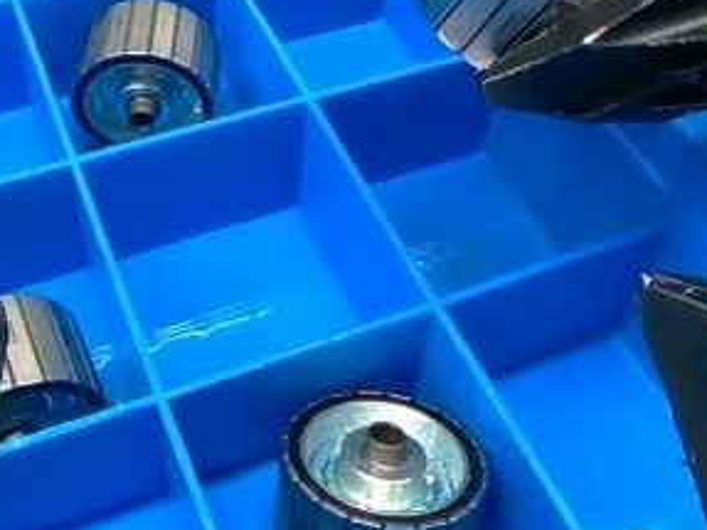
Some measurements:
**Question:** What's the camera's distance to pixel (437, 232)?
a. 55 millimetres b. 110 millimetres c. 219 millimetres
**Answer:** c

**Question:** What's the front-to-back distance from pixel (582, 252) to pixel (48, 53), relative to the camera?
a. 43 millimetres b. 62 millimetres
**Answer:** a

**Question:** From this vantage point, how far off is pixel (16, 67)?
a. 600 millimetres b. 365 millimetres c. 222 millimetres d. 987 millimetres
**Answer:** c

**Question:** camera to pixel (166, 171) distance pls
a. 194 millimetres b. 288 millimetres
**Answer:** a

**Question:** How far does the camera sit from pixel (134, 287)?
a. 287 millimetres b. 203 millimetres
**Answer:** b

